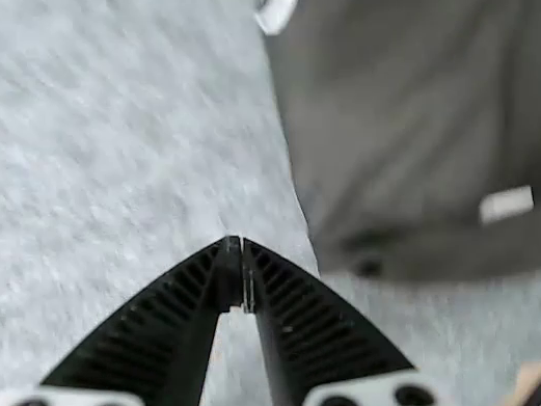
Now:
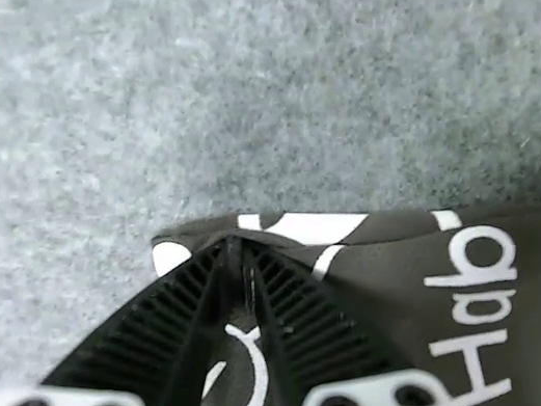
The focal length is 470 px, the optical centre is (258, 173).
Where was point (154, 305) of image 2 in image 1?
on the gripper
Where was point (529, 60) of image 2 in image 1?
out of view
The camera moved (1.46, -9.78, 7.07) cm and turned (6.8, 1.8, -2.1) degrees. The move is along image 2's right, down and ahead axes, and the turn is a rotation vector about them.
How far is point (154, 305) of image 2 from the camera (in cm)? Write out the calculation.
Match in image 1: it moves with the camera, so can't triangulate
Depth ≈ 9.9 cm
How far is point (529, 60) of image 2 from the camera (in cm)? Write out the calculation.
Match in image 1: out of view, so can't triangulate
Depth ≈ 10.9 cm
